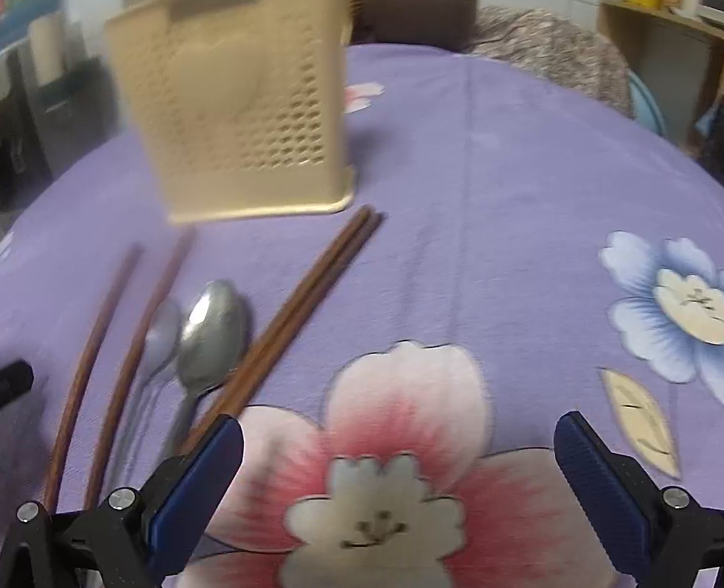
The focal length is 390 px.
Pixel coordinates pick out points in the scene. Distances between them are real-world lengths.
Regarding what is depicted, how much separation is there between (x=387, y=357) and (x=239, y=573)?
0.352 feet

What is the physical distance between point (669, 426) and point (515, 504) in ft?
0.270

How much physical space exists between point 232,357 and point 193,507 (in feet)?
0.293

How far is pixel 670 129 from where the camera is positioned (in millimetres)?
794

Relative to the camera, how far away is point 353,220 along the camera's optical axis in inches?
8.83

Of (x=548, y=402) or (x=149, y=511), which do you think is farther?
(x=548, y=402)

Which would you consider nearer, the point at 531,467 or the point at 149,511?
the point at 149,511

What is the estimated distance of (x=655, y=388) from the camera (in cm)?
13.8

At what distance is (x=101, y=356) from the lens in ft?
0.569

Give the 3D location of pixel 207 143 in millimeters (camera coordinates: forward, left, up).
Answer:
(210, 94, 90)

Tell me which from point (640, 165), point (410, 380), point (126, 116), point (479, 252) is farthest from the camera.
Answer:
point (126, 116)

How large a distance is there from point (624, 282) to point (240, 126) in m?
0.236

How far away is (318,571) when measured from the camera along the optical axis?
0.105 m

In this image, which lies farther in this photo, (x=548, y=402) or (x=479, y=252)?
(x=479, y=252)

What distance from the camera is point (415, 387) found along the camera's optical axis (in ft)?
0.504

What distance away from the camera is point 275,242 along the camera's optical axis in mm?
227

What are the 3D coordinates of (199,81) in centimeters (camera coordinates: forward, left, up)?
(17.8, 9.1, 11.6)

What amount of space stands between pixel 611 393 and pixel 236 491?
160mm

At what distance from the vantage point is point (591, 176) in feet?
0.870

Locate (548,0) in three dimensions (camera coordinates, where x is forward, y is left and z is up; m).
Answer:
(0.834, -0.540, 0.911)

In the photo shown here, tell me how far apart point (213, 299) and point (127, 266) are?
10.5 centimetres

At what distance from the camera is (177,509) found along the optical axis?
6.9cm

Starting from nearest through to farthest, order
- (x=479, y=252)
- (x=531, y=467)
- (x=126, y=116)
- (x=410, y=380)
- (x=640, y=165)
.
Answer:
(x=531, y=467) → (x=410, y=380) → (x=479, y=252) → (x=640, y=165) → (x=126, y=116)
